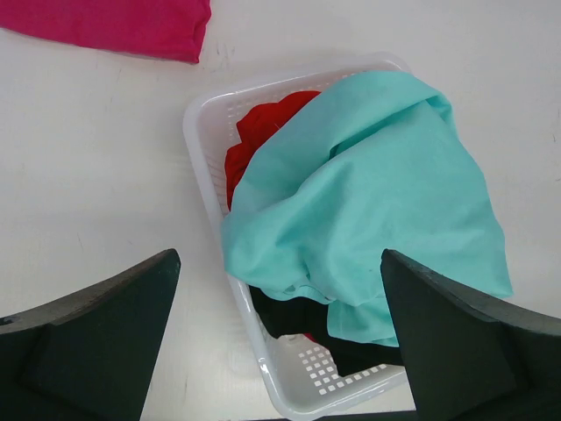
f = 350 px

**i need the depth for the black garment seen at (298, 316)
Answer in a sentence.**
The camera's distance to the black garment seen at (298, 316) comes out to 15.7 in.

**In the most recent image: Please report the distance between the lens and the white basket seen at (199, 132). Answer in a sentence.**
The range from the camera to the white basket seen at (199, 132) is 13.8 in.

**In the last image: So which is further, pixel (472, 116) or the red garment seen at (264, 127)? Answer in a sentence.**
Comparing pixel (472, 116) with the red garment seen at (264, 127), the object at greater depth is pixel (472, 116).

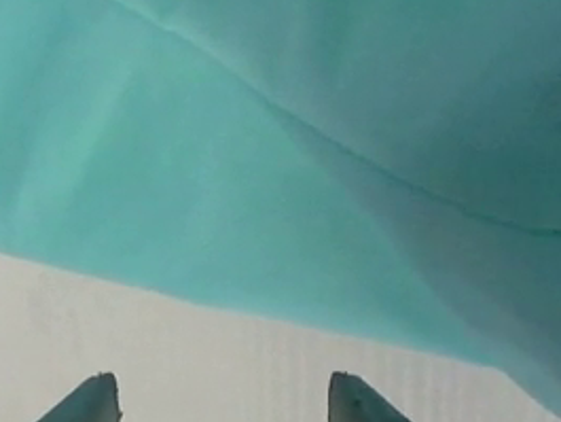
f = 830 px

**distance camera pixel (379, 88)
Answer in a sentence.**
As far as I can tell, pixel (379, 88) is 6.7 in from the camera.

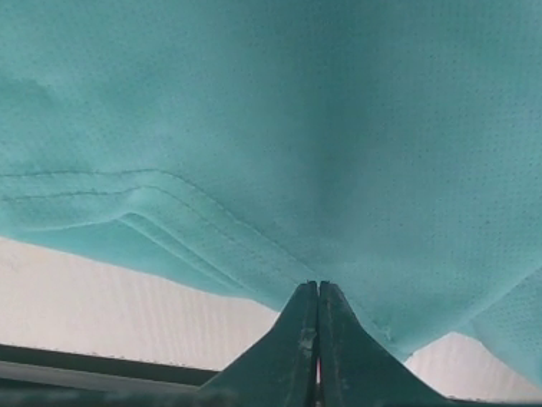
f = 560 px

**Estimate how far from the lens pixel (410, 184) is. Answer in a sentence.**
Measured from the camera, pixel (410, 184) is 5.5 in away.

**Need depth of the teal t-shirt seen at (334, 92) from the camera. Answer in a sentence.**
Looking through the camera, the teal t-shirt seen at (334, 92) is about 5.2 in away.

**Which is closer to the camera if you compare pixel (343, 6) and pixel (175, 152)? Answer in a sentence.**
In this photo, of pixel (343, 6) and pixel (175, 152), the one closer to the camera is pixel (343, 6).

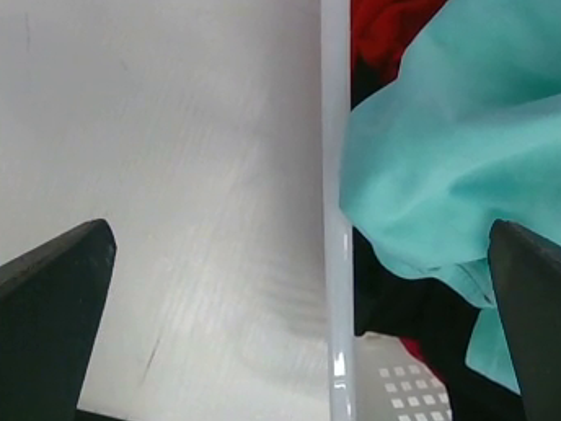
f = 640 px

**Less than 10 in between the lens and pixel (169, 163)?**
No

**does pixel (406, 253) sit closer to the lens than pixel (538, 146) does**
No

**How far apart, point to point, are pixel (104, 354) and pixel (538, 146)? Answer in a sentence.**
Measured point to point, pixel (104, 354) and pixel (538, 146) are 11.8 in apart.

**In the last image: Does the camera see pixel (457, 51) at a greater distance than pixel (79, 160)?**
No

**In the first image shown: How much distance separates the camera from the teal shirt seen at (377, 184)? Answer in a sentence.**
The camera's distance to the teal shirt seen at (377, 184) comes out to 10.6 in.

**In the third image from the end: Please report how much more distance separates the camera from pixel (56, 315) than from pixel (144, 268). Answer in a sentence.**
The offset in depth of pixel (56, 315) relative to pixel (144, 268) is 2.0 in.

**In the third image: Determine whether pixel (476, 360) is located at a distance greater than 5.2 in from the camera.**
Yes

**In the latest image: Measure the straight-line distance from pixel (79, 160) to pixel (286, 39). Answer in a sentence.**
The estimated distance from pixel (286, 39) to pixel (79, 160) is 5.8 in.

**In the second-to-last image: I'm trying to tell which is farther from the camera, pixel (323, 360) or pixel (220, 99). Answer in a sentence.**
Of pixel (323, 360) and pixel (220, 99), the more distant from the viewpoint is pixel (220, 99).

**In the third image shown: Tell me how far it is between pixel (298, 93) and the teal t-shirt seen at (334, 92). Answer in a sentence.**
As the crow flies, pixel (298, 93) to the teal t-shirt seen at (334, 92) is 0.3 in.

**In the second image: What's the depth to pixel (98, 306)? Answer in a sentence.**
In camera coordinates, pixel (98, 306) has a depth of 10.7 in.

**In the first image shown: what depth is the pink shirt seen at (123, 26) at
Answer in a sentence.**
In camera coordinates, the pink shirt seen at (123, 26) has a depth of 15.8 in.

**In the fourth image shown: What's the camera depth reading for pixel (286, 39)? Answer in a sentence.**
Pixel (286, 39) sits 15.4 in from the camera.

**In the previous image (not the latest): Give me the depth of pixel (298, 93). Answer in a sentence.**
The z-distance from the camera to pixel (298, 93) is 5.2 in.

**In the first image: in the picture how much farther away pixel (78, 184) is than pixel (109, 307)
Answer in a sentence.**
The depth of pixel (78, 184) minus the depth of pixel (109, 307) comes out to 12.5 in.

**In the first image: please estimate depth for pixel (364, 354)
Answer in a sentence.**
Pixel (364, 354) lies at roughly 14.3 in from the camera.

